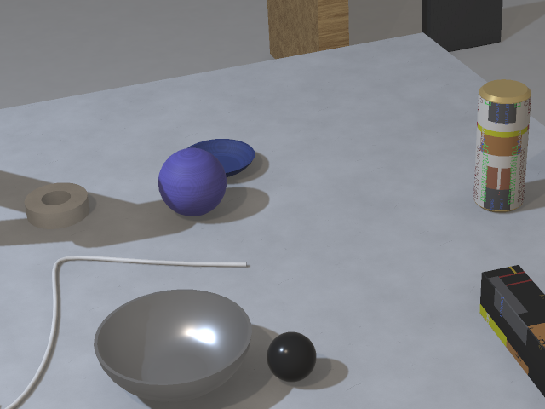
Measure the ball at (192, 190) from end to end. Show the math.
Real size ≈ 7.1 cm
Edge pixels: (192, 148), (192, 216)
Size in the image = 216 - 148 = 68 px
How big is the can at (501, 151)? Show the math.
Real size ≈ 14.0 cm
Edge pixels: (499, 212), (505, 79)
Size in the image = √((505 - 499)² + (212 - 79)²) = 133 px
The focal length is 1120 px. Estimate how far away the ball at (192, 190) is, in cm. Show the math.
Distance = focal length · real size / size in the image = 1120 · 7.1 / 68 = 116.9 cm
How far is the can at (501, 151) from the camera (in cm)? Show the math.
Distance = focal length · real size / size in the image = 1120 · 14.0 / 133 = 117.9 cm
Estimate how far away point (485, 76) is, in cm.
313.8
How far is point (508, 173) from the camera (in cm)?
116.6
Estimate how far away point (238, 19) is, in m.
3.615
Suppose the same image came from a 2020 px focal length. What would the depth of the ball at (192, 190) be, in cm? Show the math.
Distance = focal length · real size / size in the image = 2020 · 7.1 / 68 = 210.9 cm
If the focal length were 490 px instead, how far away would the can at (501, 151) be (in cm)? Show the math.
Distance = focal length · real size / size in the image = 490 · 14.0 / 133 = 51.6 cm
